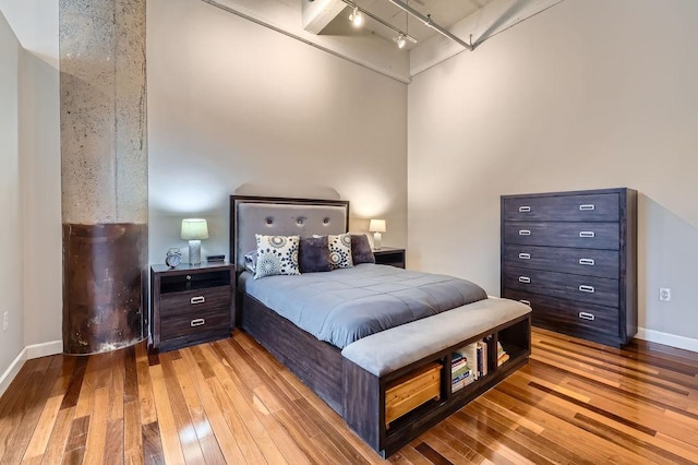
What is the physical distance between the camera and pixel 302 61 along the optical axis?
12.8 feet

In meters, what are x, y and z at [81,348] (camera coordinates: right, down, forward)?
(-2.16, 0.94, 2.52)

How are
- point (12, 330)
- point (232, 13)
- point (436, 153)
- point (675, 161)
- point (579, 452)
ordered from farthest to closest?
1. point (436, 153)
2. point (232, 13)
3. point (675, 161)
4. point (12, 330)
5. point (579, 452)

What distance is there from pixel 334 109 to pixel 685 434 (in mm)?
4219

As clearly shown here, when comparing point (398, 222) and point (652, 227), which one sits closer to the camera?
point (652, 227)

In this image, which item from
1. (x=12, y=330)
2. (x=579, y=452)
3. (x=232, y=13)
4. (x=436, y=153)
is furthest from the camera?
(x=436, y=153)

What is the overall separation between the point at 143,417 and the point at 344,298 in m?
1.28

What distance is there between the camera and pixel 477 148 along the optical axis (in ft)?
13.3

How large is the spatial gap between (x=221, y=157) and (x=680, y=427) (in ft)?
12.9

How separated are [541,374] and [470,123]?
311 centimetres

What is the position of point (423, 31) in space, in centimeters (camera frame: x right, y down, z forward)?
(106, -287, 445)

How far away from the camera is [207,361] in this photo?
7.87ft

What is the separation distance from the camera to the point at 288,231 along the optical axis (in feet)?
11.9

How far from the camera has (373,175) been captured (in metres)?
4.66

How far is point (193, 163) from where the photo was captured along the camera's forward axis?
3.14m

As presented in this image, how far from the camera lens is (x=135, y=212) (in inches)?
111

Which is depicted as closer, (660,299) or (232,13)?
(660,299)

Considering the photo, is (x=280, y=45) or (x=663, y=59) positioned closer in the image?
(x=663, y=59)

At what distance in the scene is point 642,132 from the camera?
2740mm

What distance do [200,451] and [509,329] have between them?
7.40 ft

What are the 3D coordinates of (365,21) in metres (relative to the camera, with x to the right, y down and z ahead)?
(0.23, -2.89, 4.29)

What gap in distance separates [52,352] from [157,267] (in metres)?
0.98

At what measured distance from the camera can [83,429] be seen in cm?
160
